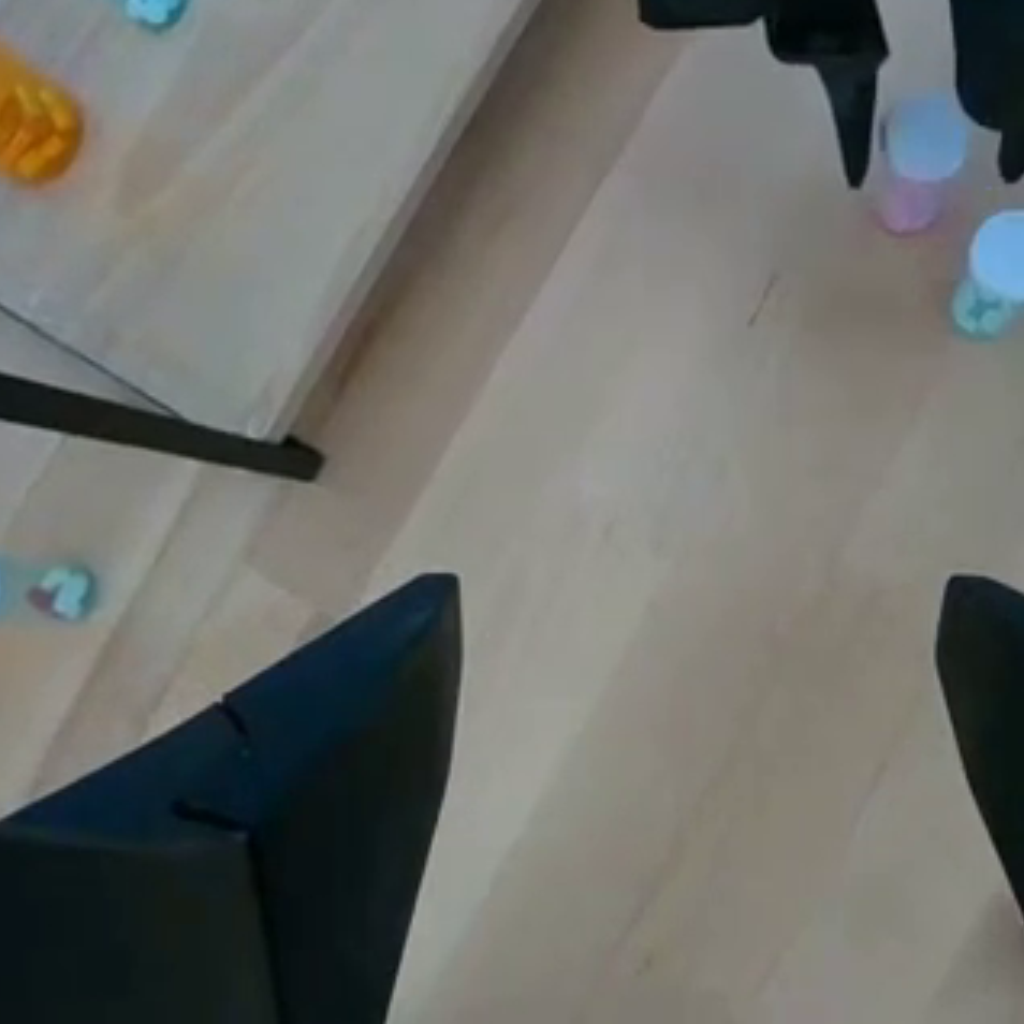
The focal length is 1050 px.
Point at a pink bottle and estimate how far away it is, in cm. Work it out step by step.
Position in the image: (925, 136)
Edges: (883, 160), (960, 168)
Size in the image = √((960 − 883)² + (168 − 160)²) = 77 px
Actual size ≈ 2.2 cm
Distance = focal length × actual size ÷ size in the image = 1050 × 2.2 ÷ 77 = 30.0 cm
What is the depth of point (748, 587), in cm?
35.9
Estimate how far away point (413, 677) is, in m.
0.088
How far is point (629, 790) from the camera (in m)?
0.357
